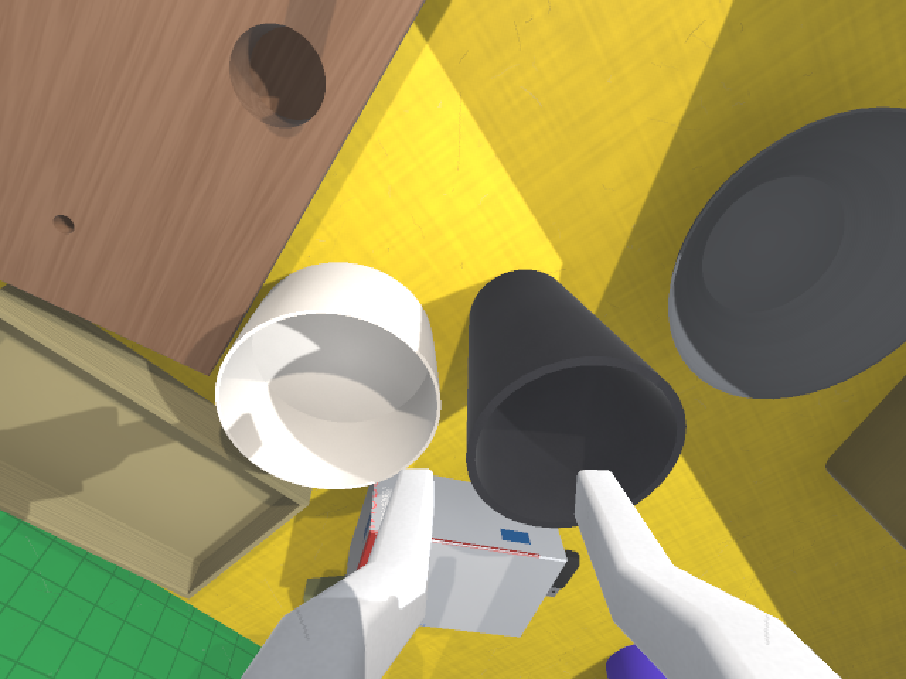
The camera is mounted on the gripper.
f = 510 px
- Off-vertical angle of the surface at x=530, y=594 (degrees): 90
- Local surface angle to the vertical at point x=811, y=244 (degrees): 90
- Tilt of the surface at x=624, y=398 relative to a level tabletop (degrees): 83
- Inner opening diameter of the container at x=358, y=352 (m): 0.09
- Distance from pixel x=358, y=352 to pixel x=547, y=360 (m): 0.12
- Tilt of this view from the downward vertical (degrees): 30
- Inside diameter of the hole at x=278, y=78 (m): 0.03
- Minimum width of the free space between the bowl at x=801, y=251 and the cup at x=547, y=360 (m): 0.03
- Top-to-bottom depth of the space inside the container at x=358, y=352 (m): 0.04
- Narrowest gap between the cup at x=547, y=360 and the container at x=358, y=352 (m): 0.01
